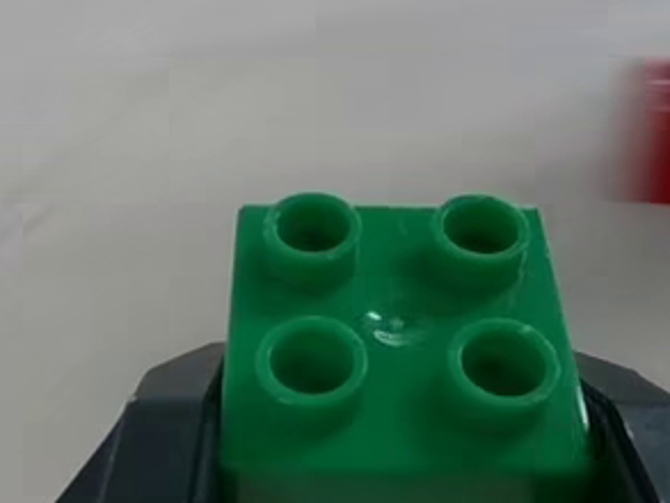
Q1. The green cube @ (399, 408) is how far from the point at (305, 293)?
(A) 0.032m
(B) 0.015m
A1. (B)

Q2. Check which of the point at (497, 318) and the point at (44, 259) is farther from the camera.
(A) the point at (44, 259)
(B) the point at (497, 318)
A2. (A)

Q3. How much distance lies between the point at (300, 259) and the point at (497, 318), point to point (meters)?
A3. 0.019m

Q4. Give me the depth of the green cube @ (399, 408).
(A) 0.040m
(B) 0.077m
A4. (B)

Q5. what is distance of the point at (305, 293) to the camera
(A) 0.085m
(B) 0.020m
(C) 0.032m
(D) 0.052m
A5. (A)

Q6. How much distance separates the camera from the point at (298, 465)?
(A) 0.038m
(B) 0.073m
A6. (B)

